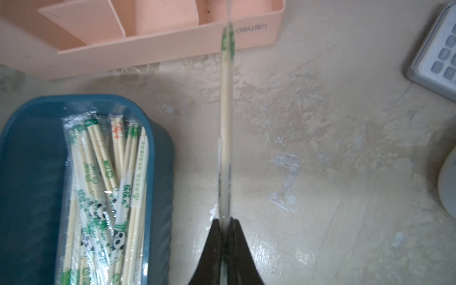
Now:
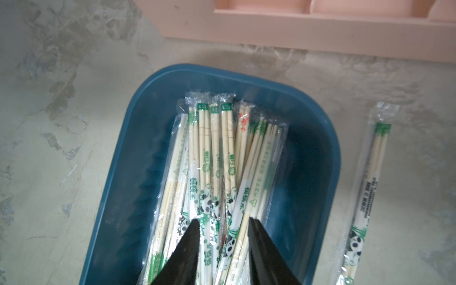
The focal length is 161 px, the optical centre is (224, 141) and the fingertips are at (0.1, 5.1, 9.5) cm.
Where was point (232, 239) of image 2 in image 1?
[118, 233]
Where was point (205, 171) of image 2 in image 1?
[88, 181]
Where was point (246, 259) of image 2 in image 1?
[139, 247]
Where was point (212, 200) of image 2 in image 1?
[94, 204]
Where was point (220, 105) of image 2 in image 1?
[84, 123]
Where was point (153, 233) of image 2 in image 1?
[62, 252]
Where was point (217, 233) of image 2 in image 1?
[104, 232]
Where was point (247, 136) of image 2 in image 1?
[122, 142]
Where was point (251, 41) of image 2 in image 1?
[111, 66]
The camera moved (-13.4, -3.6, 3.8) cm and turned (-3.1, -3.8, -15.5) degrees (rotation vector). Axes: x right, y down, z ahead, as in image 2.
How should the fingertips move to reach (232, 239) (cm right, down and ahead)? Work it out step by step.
Match in image 1: (118, 233)
Lens distortion: small
Corrected for the turn = (118, 233) rotated by (3.1, 3.8, 15.5) degrees = (117, 190)
Disparity in x = 117 − 232 = -115 px
Pixels from centre = 117 − 224 = -107 px
Depth = (focal length × move right − pixels from centre × move ahead) / disparity = (161 × (-13.4) − (-107) × 3.8) / (-115) = (-2157.4 − (-406.6)) / (-115) = -1750.8 / (-115) = 15.2 cm
Right of the camera ≈ 0.7 cm
Down from the camera ≈ 8.7 cm
From the fingertips = (right, down, depth) − fingertips = (0.7, 8.7, 15.2) − (0.1, 5.1, 9.5) = (0.6, 3.6, 5.7) cm
Between the fingers? no
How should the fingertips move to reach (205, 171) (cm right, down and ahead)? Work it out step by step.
Match in image 1: (88, 181)
Lens distortion: small
Corrected for the turn = (88, 181) rotated by (3.1, 3.8, 15.5) degrees = (102, 136)
Disparity in x = 102 − 205 = -103 px
Pixels from centre = 102 − 224 = -122 px
Depth = (focal length × move right − pixels from centre × move ahead) / disparity = (161 × (-13.4) − (-122) × 3.8) / (-103) = (-2157.4 − (-463.6)) / (-103) = -1693.8 / (-103) = 16.4 cm
Right of the camera ≈ -2.0 cm
Down from the camera ≈ 2.9 cm
From the fingertips = (right, down, depth) − fingertips = (-2.0, 2.9, 16.4) − (0.1, 5.1, 9.5) = (-2.1, -2.2, 6.9) cm
Between the fingers? no
